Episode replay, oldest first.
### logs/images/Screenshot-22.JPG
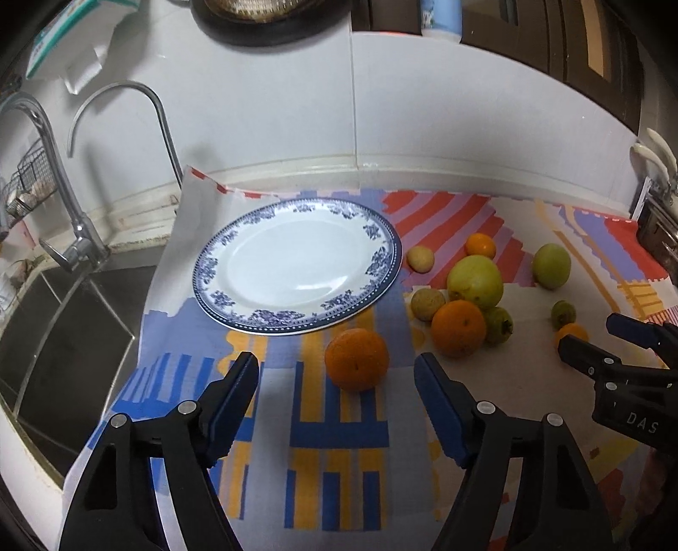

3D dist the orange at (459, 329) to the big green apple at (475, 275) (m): 0.049
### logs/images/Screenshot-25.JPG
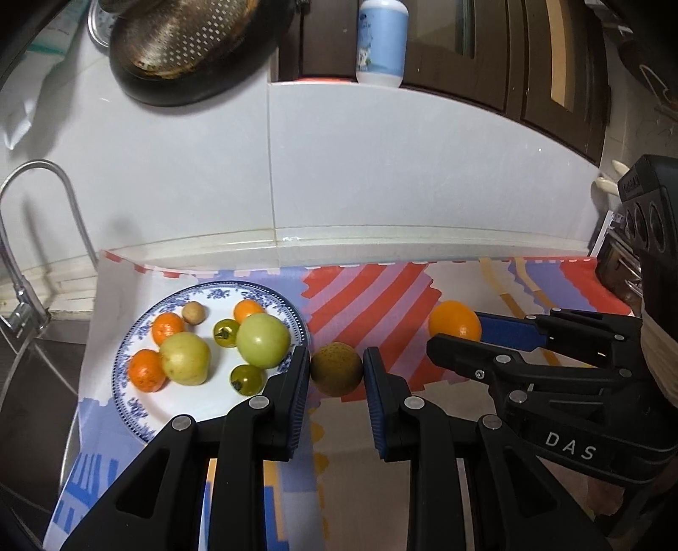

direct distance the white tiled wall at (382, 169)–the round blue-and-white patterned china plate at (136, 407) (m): 0.369
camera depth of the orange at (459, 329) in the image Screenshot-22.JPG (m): 0.157
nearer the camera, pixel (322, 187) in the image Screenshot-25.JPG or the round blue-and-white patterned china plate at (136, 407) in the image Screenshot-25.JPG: round blue-and-white patterned china plate at (136, 407) in the image Screenshot-25.JPG
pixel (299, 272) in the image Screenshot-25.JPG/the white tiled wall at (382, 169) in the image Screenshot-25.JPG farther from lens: pixel (299, 272) in the image Screenshot-25.JPG
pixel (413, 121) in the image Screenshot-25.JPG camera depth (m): 0.254
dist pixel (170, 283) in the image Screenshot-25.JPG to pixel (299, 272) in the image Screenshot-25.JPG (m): 0.179
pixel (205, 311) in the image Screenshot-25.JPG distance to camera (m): 0.280
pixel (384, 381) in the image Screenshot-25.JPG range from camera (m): 0.093
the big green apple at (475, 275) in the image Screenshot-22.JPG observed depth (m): 0.179
